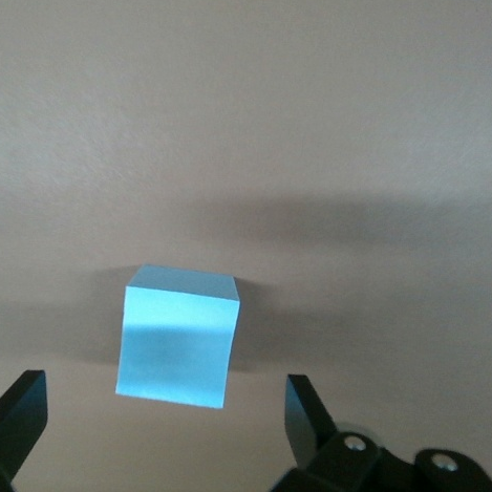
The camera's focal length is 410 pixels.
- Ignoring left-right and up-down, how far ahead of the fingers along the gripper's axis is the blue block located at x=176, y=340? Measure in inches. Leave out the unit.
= 1.5
